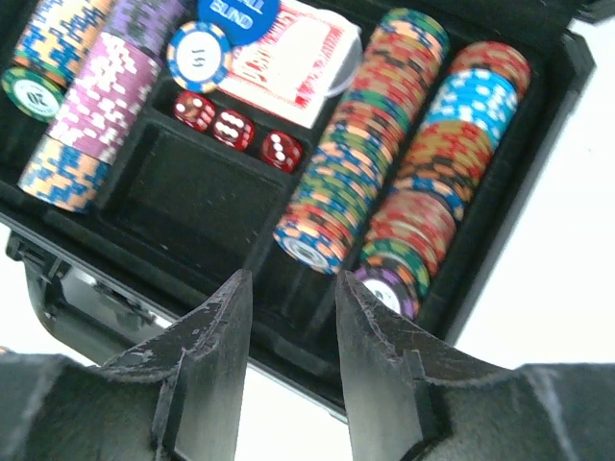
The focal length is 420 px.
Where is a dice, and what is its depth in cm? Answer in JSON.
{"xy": [282, 151], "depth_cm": 23.9}
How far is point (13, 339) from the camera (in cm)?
27.7
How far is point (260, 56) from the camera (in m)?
0.24
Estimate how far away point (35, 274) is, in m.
0.24
